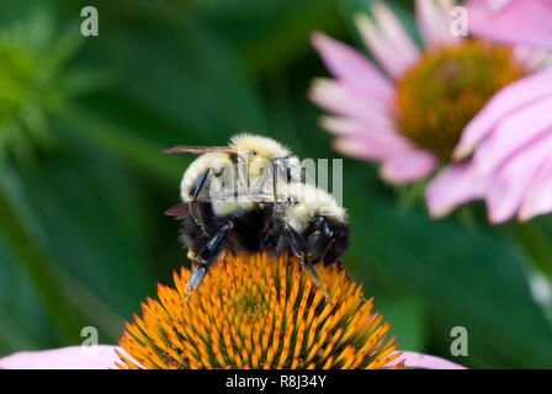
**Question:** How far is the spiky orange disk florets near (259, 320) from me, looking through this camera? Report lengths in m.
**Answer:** 0.124 metres

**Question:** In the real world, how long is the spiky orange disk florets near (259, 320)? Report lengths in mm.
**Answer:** 25 millimetres

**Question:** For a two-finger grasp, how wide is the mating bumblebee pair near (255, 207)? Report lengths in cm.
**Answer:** 1.7 centimetres

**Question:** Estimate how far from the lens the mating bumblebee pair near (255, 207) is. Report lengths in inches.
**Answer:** 5.0 inches

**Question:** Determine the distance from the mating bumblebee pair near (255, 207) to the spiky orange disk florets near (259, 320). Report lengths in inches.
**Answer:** 0.4 inches

